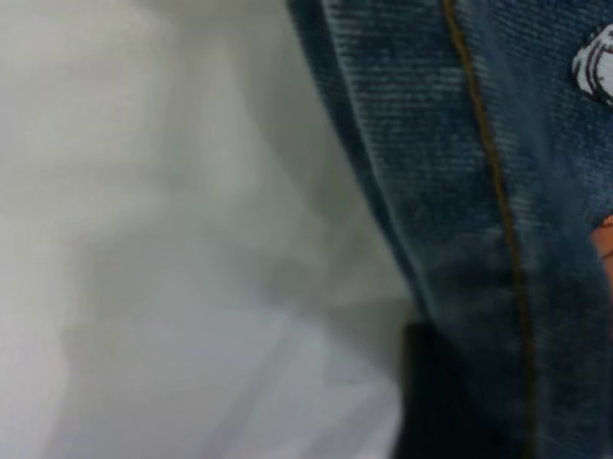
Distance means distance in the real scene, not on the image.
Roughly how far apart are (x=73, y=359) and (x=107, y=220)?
3.5cm

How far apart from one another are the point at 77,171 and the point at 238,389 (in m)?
0.062

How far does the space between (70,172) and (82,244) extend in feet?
0.050

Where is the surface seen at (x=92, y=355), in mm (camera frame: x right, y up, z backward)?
(-49, -26, -131)

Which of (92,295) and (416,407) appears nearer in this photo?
(416,407)

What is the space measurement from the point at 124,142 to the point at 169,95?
13mm

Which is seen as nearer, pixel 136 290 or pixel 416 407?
pixel 416 407

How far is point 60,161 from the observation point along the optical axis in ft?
0.368

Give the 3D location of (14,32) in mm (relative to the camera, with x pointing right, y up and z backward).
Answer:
(-51, 35, -102)

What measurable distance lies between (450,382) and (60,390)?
87mm

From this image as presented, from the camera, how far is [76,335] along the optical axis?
0.128 meters

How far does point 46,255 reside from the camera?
120mm

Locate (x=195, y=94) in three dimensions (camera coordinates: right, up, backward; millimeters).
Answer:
(-22, 26, -109)

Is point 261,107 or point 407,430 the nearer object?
point 407,430

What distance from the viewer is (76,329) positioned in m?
0.128

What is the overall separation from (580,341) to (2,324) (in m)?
0.121

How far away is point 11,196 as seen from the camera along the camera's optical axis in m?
0.112

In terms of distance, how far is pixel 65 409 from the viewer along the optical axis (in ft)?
0.448

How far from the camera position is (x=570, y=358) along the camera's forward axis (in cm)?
12.5

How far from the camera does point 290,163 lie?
119 mm

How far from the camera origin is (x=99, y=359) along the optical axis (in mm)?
132
